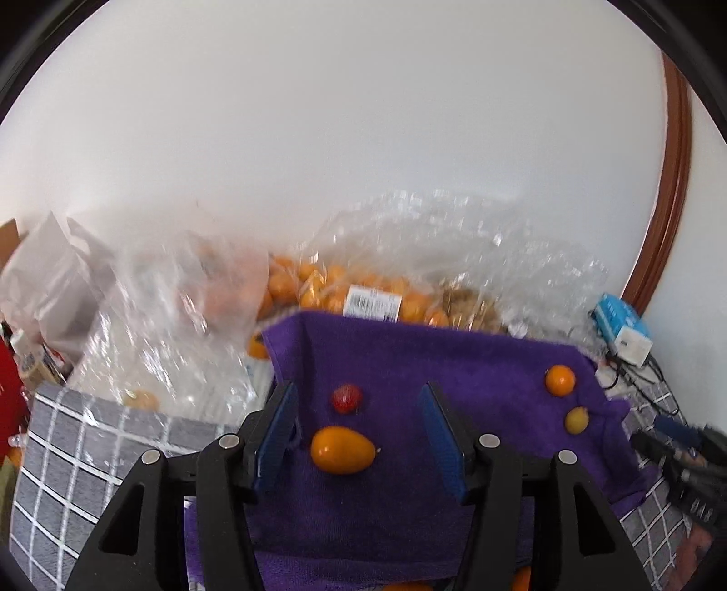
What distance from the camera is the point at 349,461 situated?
0.503ft

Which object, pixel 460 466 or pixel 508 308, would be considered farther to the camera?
pixel 508 308

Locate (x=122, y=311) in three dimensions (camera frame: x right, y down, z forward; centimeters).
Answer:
(-20.9, -0.4, 18.2)

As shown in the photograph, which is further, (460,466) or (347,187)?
(347,187)

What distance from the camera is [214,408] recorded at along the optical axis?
182 mm

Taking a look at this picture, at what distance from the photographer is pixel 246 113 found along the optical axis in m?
0.256

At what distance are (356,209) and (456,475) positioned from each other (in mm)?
272

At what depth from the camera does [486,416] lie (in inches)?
8.53

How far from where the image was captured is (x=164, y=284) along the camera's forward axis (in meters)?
0.208

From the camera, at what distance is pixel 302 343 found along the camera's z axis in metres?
0.228

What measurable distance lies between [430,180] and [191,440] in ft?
1.233

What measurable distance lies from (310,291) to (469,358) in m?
0.179

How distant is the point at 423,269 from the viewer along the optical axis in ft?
1.074

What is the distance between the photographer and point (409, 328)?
0.838ft

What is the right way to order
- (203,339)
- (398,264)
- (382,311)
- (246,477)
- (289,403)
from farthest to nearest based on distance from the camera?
(398,264) > (382,311) > (203,339) > (289,403) > (246,477)

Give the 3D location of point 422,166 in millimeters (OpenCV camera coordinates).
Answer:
(80, -189, 311)

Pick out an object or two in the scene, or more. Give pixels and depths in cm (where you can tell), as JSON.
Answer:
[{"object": "grey checked cloth", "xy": [68, 455]}, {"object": "purple towel", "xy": [409, 364], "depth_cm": 25.4}, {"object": "egg-shaped orange fruit", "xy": [342, 450], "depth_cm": 15.4}, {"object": "small red fruit", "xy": [346, 398], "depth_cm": 19.9}]
